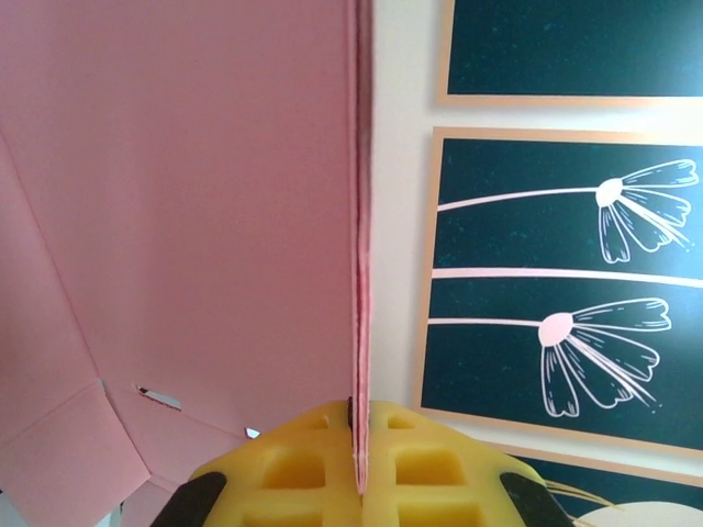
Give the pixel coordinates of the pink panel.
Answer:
(198, 220)

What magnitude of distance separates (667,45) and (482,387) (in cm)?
37.8

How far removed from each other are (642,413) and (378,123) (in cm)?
41.7

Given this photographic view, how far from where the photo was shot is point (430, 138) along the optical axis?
451 mm

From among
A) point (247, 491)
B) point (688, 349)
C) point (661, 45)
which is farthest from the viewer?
point (688, 349)

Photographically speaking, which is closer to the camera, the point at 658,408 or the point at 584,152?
the point at 584,152

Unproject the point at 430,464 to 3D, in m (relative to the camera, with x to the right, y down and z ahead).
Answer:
(0.013, 0.032, 0.071)

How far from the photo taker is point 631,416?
46.2cm

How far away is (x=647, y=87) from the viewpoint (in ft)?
1.311

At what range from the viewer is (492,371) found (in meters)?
0.486

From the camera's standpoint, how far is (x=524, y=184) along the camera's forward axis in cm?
44.0

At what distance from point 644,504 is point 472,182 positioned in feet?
1.330

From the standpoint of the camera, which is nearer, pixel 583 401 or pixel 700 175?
pixel 700 175

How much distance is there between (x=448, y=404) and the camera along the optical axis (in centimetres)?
50.5

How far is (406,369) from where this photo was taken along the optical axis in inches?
19.96

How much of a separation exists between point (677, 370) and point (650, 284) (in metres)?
0.096

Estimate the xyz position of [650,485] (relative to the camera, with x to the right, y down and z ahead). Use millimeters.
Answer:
(329, 239, 472)

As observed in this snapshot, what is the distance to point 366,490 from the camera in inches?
2.41
